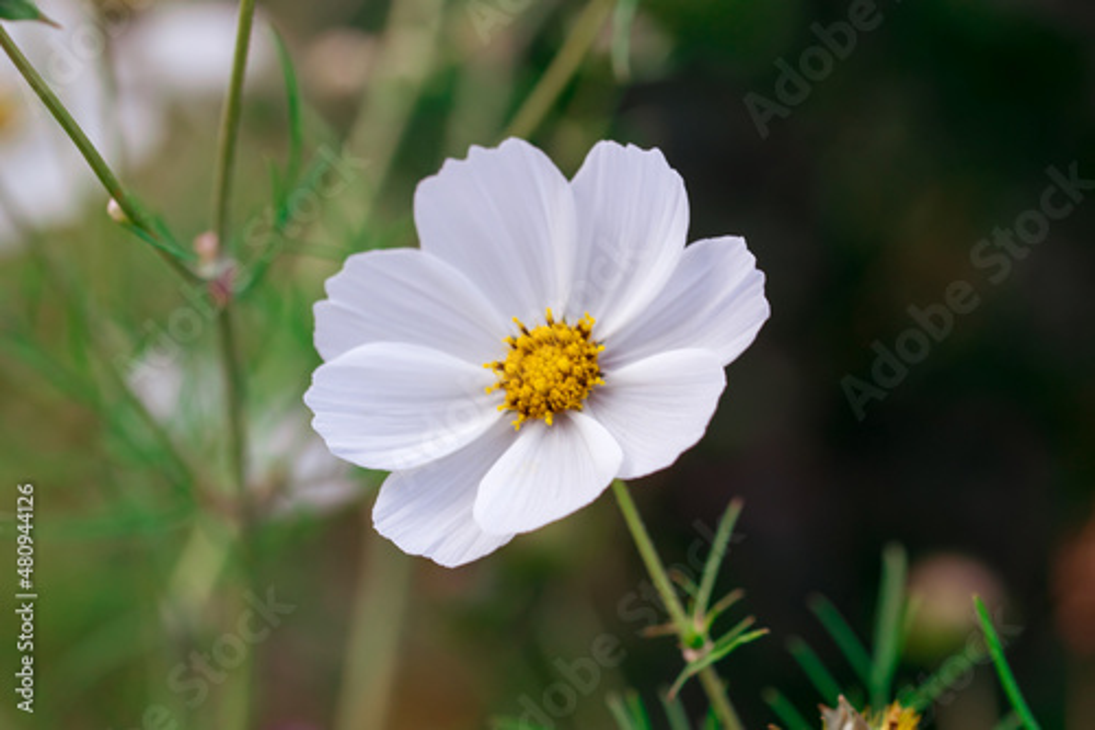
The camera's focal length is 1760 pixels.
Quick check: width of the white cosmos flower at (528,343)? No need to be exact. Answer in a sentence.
The breadth of the white cosmos flower at (528,343) is about 7 cm.
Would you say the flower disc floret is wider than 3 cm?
No.
